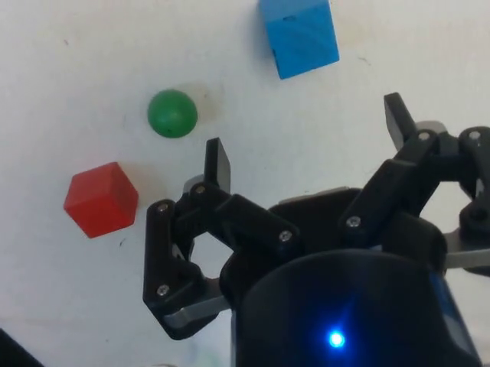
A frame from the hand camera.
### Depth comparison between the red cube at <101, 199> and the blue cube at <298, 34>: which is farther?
the red cube

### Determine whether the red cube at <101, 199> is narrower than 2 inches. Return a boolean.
false

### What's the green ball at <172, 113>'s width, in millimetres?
about 43 millimetres

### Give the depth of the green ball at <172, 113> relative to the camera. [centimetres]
about 40.2 centimetres

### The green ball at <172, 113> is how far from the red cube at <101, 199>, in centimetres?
about 11.3 centimetres

